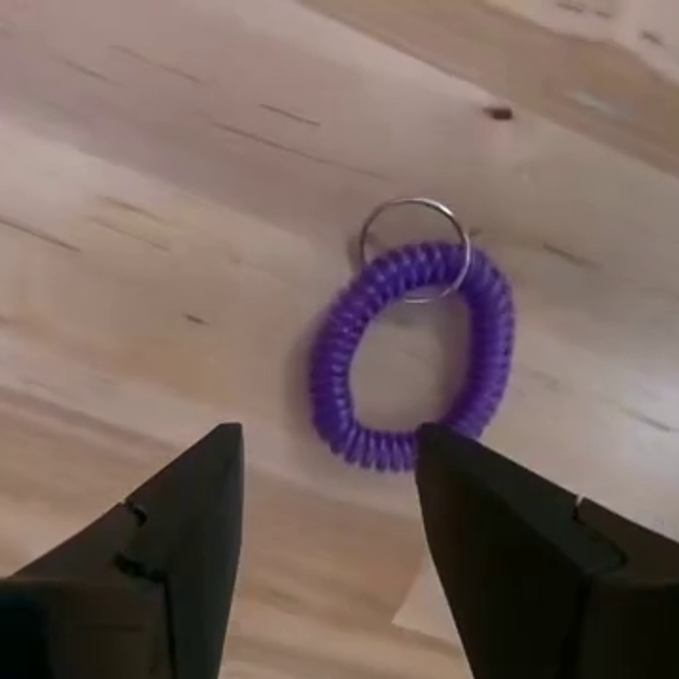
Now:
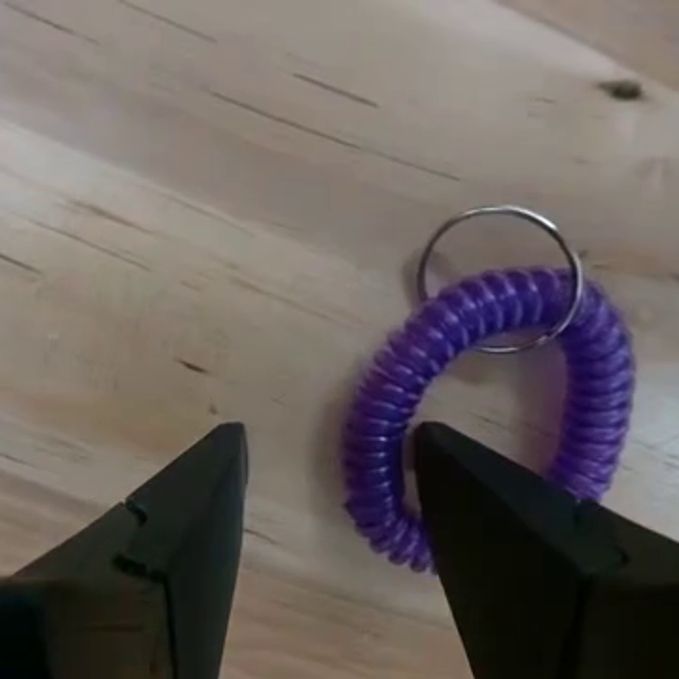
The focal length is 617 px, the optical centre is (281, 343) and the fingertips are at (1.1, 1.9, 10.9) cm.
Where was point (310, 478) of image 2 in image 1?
[282, 401]
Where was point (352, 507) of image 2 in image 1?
[316, 420]
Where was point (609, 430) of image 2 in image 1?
[500, 357]
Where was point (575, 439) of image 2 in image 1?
[477, 367]
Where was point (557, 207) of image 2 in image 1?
[454, 196]
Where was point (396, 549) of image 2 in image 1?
[348, 450]
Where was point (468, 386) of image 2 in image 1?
[396, 328]
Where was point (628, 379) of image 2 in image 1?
[510, 319]
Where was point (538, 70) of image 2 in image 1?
[437, 100]
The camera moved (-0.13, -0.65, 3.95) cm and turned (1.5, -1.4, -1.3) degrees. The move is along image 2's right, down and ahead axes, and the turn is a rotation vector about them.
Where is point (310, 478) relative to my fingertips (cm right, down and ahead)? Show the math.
In image 1: (282, 401)
Lens distortion: small
Without the rotation = (282, 401) rotated by (-1.5, 1.4, 1.3) degrees = (296, 418)
Disparity in y = 418 − 478 = -60 px
Pixels from centre = 418 − 343 = 75 px
Depth = (focal length × move down − pixels from centre × move ahead) ÷ disparity = (617 × (-0.65) − 75 × 3.95) ÷ (-60) = (-401.05 − 296.25) ÷ (-60) = -697.3 ÷ (-60) = 11.6 cm
Right of the camera = (x − centre x) × depth ÷ focal length = (310 − 281) × 11.6 ÷ 617 = 0.5 cm
Down from the camera = (y − centre y) × depth ÷ focal length = (478 − 343) × 11.6 ÷ 617 = 2.5 cm
Offset = (right, down, depth) − fingertips = (0.5, 2.5, 11.6) − (1.1, 1.9, 10.9) = (-0.6, 0.6, 0.7) cm
Would the fingertips close on that exact spot? yes
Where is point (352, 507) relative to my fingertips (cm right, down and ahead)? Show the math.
In image 1: (316, 420)
Lens distortion: small
Without the rotation = (316, 420) rotated by (-1.5, 1.4, 1.3) degrees = (329, 438)
Disparity in y = 438 − 507 = -69 px
Pixels from centre = 438 − 343 = 95 px
Depth = (focal length × move down − pixels from centre × move ahead) ÷ disparity = (617 × (-0.65) − 95 × 3.95) ÷ (-69) = (-401.05 − 375.25) ÷ (-69) = -776.3 ÷ (-69) = 11.3 cm
Right of the camera = (x − centre x) × depth ÷ focal length = (352 − 281) × 11.3 ÷ 617 = 1.3 cm
Down from the camera = (y − centre y) × depth ÷ focal length = (507 − 343) × 11.3 ÷ 617 = 3.0 cm
Offset = (right, down, depth) − fingertips = (1.3, 3.0, 11.3) − (1.1, 1.9, 10.9) = (0.2, 1.1, 0.4) cm
Would the fingertips close on that exact spot? maybe
